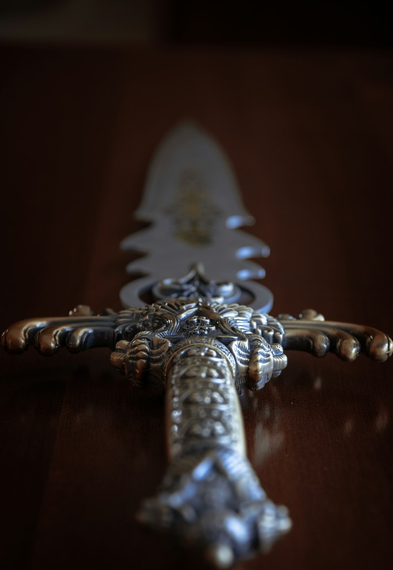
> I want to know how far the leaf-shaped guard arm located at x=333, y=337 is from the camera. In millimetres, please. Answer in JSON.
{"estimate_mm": 375}
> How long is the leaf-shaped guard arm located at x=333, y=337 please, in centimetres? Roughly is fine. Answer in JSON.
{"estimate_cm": 5}
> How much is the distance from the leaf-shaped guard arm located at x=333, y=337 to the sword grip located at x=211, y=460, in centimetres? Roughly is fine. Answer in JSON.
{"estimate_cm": 10}
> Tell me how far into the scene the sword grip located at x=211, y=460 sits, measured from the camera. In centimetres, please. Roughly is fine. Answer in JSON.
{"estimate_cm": 30}
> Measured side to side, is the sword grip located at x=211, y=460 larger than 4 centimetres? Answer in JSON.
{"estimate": false}
